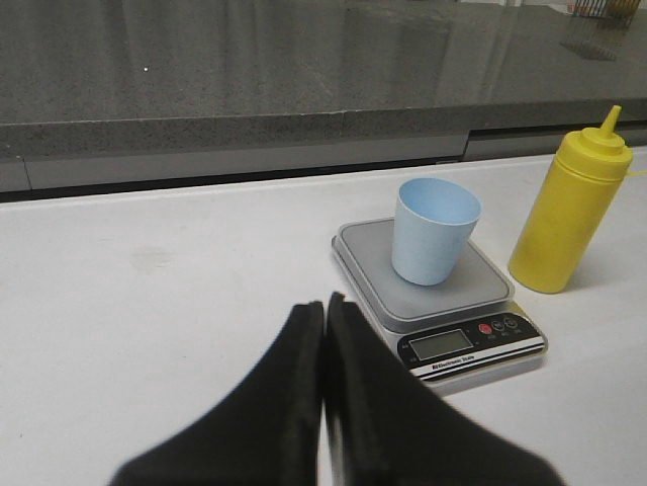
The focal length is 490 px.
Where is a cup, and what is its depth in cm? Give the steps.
Location: (437, 212)
Edges: (402, 276), (450, 181)
Size in the image = sqrt((450 - 402)**2 + (276 - 181)**2) = 106 px
Real size ~ 10.0 cm
Distance = focal length * real size / size in the image = 490 * 10.0 / 106 = 46.2 cm
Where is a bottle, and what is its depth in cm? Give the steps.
Location: (591, 161)
Edges: (529, 287), (619, 106)
Size in the image = sqrt((619 - 529)**2 + (287 - 106)**2) = 202 px
Real size ~ 20.1 cm
Distance = focal length * real size / size in the image = 490 * 20.1 / 202 = 48.8 cm
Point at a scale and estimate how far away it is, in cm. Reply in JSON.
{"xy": [459, 333], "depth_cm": 44.9}
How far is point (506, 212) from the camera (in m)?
0.664
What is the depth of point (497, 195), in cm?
69.5
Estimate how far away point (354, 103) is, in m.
0.659
